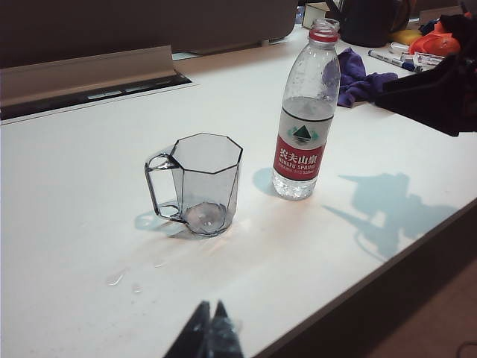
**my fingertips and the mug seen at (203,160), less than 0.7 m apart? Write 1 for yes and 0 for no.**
1

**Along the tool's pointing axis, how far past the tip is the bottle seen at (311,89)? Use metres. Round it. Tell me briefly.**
0.31 m in the pointing direction.

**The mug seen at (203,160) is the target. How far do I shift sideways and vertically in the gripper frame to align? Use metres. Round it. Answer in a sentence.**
Move the gripper 0.04 m to the left and 0.10 m down.

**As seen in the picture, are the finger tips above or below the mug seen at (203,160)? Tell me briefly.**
The finger tips appear below the mug seen at (203,160) in the picture.

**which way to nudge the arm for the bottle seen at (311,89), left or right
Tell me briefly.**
right

